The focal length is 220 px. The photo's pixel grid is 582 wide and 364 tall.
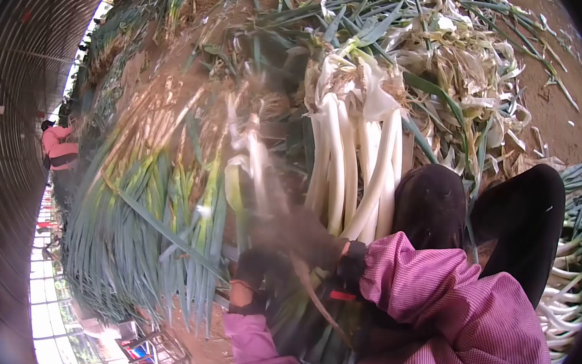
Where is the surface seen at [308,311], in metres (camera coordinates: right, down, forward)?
(0.035, 0.240, 0.354)

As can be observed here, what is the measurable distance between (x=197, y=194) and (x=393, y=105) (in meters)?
0.563

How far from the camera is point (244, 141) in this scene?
517 mm

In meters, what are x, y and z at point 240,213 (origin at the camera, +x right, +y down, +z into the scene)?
(-0.126, 0.079, 0.537)

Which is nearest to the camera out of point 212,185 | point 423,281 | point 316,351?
point 423,281

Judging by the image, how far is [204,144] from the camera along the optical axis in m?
0.591

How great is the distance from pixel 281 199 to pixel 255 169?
5.55 inches

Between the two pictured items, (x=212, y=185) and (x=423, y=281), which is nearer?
(x=423, y=281)

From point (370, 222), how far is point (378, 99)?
19.2 centimetres

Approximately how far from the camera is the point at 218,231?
55.0cm

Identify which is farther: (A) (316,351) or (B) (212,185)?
(B) (212,185)

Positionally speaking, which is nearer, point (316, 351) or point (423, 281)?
point (423, 281)

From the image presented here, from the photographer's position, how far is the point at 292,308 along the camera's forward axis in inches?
14.21

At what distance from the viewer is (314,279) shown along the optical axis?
329 mm

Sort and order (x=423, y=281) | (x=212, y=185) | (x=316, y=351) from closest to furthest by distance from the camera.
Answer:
(x=423, y=281) < (x=316, y=351) < (x=212, y=185)

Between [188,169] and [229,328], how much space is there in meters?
0.464

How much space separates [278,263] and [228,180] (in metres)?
0.241

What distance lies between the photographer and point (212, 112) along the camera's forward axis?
0.589 metres

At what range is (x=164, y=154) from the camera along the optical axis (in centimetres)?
66.3

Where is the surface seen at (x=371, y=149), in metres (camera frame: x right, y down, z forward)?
(0.146, -0.060, 0.379)

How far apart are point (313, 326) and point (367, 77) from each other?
0.479m

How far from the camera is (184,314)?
2.036 ft

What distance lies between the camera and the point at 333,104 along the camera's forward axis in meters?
0.354
